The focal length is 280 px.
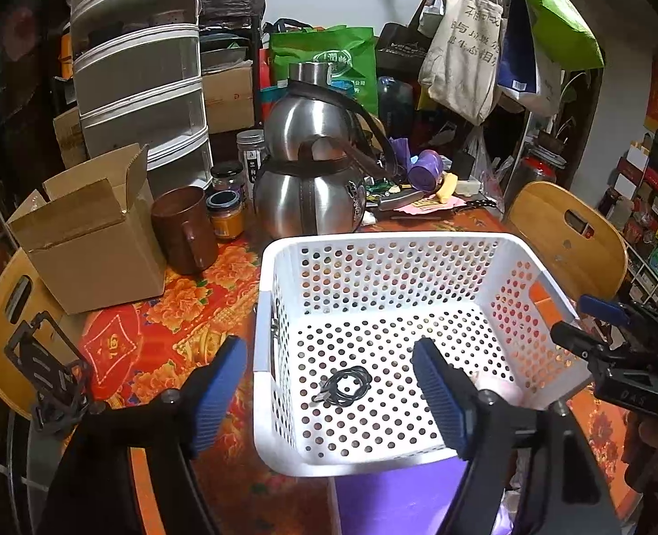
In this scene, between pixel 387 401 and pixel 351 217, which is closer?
pixel 387 401

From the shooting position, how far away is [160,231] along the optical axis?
13.58 inches

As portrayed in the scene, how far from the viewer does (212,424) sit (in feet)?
0.251

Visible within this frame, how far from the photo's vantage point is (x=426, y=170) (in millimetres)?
524

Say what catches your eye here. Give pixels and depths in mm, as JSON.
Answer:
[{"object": "brown mug", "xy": [186, 228], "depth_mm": 331}]

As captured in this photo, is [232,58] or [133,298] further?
[232,58]

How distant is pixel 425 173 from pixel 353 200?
0.257 meters

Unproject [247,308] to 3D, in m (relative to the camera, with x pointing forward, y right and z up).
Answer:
(0.357, -0.109, -0.055)

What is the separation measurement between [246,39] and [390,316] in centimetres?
84.4

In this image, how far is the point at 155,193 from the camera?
0.374 m

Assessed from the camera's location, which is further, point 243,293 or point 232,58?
point 232,58

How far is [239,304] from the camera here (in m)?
0.361

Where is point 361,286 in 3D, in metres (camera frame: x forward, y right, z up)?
(0.321, 0.038, -0.022)

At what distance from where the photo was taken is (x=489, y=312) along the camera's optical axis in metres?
0.338

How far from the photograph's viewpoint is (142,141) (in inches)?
12.84

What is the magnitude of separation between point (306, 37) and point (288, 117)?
72.0 centimetres

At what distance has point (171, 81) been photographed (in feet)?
0.988

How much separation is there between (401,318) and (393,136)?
90.2 cm
